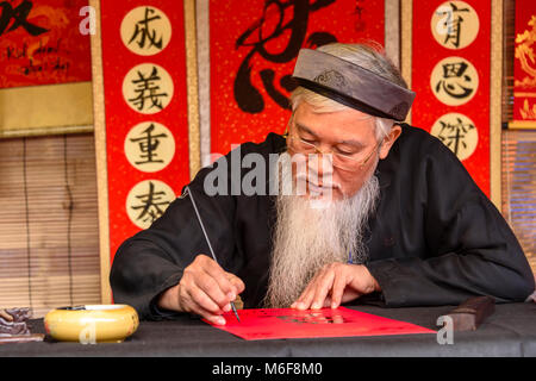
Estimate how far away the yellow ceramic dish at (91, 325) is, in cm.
131.3
